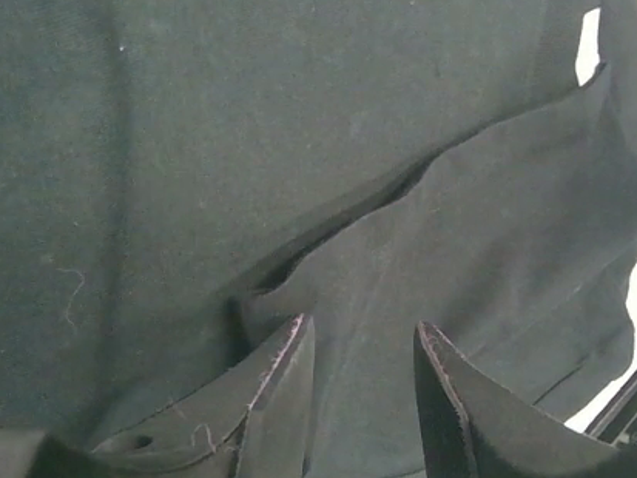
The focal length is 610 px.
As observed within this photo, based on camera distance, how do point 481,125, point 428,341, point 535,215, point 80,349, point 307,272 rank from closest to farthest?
point 428,341
point 80,349
point 307,272
point 481,125
point 535,215

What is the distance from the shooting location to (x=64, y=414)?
5.84 inches

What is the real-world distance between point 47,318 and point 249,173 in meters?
0.06

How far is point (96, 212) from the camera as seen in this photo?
5.55 inches

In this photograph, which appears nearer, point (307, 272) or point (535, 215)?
point (307, 272)

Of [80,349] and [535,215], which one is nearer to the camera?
[80,349]

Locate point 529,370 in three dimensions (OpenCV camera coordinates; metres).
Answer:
(0.098, 0.061, 0.273)

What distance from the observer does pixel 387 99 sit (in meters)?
0.18

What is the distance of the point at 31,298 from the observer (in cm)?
13.7

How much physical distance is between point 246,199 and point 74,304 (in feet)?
0.16

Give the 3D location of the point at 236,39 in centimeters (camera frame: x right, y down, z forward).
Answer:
(-2.0, -4.8, 15.0)

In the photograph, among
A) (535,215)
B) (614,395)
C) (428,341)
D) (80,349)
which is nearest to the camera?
(428,341)

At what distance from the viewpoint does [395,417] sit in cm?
21.4

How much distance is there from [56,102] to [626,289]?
0.29 meters

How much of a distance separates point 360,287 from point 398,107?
57 millimetres

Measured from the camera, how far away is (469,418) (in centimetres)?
8.2

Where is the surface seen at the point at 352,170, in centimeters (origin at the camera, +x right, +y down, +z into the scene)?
(1.0, -2.1, 18.3)

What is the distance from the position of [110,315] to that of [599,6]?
21.7 cm

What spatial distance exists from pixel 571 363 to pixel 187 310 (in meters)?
0.21

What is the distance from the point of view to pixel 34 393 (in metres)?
0.14

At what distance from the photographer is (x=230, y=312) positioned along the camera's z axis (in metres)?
0.17

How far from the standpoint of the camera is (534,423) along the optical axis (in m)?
0.08
